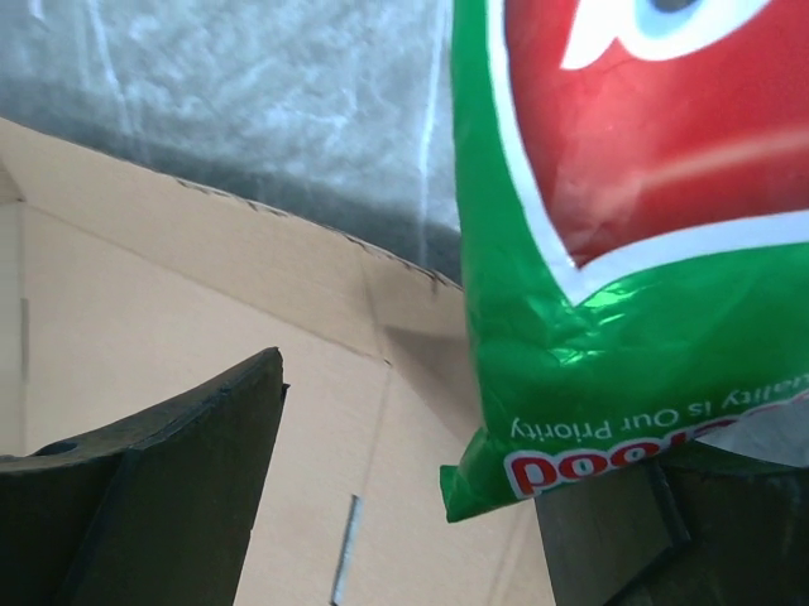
- If a crop mistakenly cut the part of the box at pixel (161, 278) out of the photo, which half was kept, right or left?
- right
- Which half of the frame is the better place to drop a tool that must not touch the part of the box at pixel (161, 278), left or right?
- right
